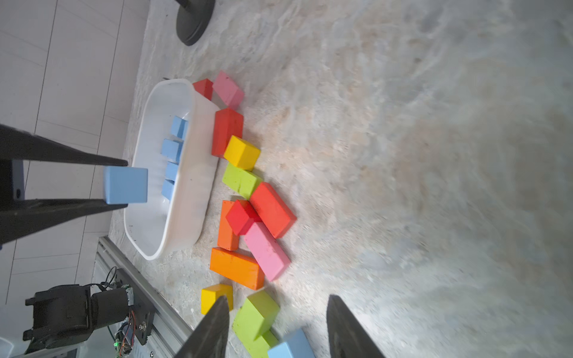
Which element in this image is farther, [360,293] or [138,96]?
[138,96]

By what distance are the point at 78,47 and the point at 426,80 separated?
80.7 centimetres

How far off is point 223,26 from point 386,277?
0.429m

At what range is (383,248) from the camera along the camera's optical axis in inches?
6.88

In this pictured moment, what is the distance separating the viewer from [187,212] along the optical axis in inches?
11.35

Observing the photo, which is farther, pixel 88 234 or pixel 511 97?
pixel 88 234

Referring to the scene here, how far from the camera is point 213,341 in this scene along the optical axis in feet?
0.233

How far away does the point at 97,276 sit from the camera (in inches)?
24.50

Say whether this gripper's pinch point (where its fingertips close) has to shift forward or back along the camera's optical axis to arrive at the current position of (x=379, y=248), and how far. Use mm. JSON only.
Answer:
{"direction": "forward", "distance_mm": 81}

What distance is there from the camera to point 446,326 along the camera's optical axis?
146mm

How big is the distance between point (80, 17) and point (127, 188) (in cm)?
68.8

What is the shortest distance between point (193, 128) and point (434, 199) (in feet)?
0.878

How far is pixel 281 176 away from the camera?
0.809 feet

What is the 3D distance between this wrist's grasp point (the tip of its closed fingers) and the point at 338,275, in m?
0.119

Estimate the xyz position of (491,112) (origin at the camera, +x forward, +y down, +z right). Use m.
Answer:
(0.143, -0.052, 0.153)

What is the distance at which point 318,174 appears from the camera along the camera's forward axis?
0.715 feet

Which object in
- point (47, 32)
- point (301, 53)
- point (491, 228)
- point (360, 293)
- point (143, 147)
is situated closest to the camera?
point (491, 228)

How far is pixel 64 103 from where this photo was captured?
1.768 feet

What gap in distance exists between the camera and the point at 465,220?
14.6 cm

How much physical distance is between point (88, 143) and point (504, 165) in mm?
856

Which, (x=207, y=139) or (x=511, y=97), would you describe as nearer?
(x=511, y=97)

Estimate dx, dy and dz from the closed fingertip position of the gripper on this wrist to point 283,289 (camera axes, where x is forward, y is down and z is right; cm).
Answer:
(13.4, 5.5, 0.6)

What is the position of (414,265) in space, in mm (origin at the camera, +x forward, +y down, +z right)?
(161, 56, 110)

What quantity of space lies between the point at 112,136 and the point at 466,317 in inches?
33.50

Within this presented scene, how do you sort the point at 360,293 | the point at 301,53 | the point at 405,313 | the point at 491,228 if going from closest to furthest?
the point at 491,228 < the point at 405,313 < the point at 360,293 < the point at 301,53

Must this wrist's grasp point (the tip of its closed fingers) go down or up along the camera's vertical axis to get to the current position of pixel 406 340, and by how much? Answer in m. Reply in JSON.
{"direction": "down", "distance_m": 0.061}

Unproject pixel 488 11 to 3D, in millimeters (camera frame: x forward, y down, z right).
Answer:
(150, -124, 157)
